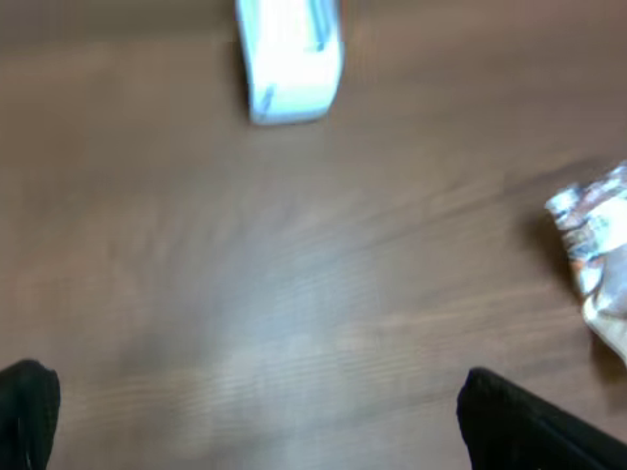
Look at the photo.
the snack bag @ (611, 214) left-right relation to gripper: Right.
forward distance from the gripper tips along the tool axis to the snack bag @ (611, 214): 29 cm.
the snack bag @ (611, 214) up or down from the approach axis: Down.
